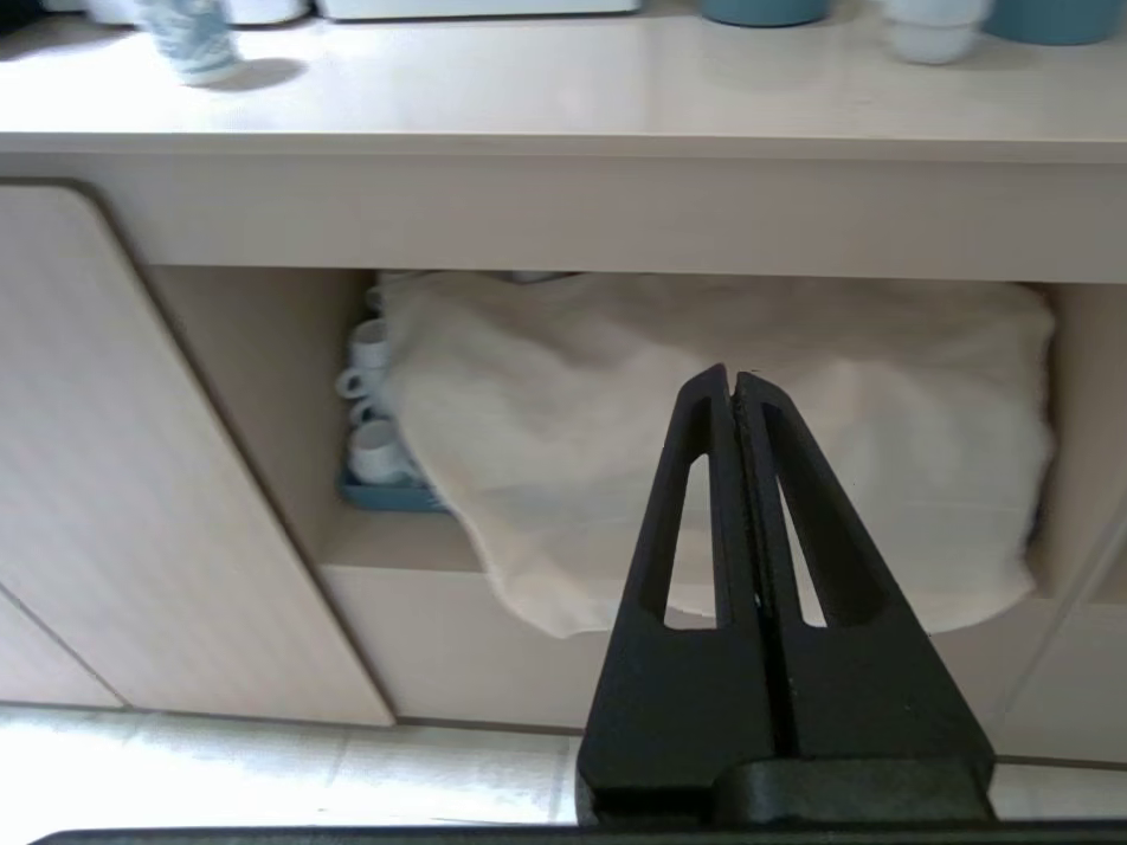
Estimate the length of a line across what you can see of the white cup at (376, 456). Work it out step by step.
Real size ≈ 7.4 cm
Edges: (360, 426), (391, 483)
Apparent size = √((391 - 360)² + (483 - 426)²) = 65 px
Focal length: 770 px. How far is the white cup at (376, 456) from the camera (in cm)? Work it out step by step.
Depth = focal length · real size / apparent size = 770 · 7.4 / 65 = 87.7 cm
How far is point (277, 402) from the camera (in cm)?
75.9
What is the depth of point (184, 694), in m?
1.067
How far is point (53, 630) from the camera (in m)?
0.968
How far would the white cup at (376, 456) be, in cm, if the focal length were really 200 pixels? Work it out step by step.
Depth = focal length · real size / apparent size = 200 · 7.4 / 65 = 22.8 cm
